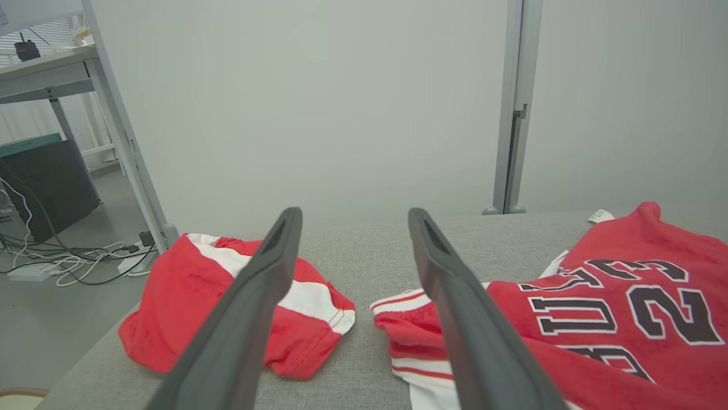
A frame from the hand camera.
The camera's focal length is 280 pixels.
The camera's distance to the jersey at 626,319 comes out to 7.9 in.
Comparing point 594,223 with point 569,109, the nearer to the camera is point 594,223.
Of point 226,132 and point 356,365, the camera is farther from point 226,132.
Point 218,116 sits 27.9 in from the camera.
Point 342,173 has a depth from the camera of 29.2 in.
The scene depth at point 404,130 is 27.0 in.
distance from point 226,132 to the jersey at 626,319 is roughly 31.9 in
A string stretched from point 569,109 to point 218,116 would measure 33.7 in.
